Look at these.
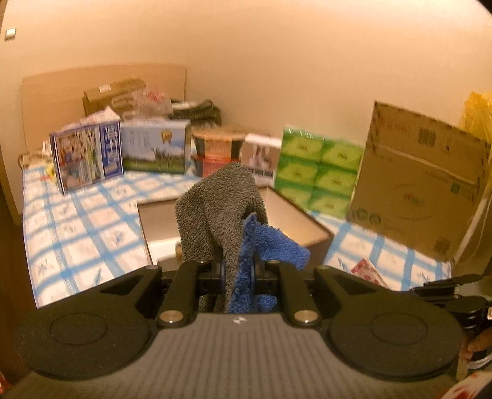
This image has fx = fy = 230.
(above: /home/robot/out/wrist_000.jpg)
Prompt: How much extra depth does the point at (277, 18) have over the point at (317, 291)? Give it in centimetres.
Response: 100.3

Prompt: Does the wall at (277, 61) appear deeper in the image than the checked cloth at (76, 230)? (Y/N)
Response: Y.

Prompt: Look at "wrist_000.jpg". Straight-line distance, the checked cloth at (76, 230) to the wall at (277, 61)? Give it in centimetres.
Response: 132.0

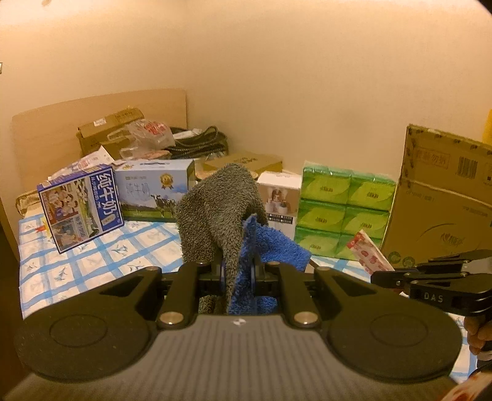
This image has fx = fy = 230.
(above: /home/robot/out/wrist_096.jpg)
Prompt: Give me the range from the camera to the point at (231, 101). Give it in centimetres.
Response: 141.0

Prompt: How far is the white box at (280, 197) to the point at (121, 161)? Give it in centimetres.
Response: 68.9

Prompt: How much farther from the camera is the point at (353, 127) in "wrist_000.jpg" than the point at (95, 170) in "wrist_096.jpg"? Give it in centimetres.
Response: 42.7

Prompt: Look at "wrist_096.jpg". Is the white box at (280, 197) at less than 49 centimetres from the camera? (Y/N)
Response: N.

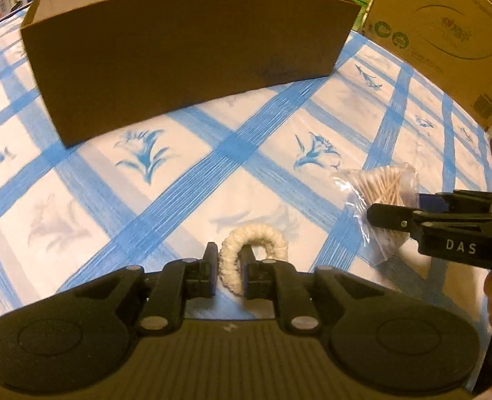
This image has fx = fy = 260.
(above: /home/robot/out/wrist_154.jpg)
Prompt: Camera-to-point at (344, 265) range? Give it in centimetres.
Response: 18.3

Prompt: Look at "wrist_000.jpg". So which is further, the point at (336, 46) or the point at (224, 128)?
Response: point at (224, 128)

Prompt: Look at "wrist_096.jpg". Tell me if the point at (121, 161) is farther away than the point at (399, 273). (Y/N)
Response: Y.

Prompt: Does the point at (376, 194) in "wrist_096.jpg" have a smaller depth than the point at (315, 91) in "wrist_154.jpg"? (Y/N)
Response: N.

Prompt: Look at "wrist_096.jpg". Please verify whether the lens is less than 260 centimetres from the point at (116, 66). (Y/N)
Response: Y.

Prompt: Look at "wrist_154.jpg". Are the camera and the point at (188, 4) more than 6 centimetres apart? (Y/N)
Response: Y.

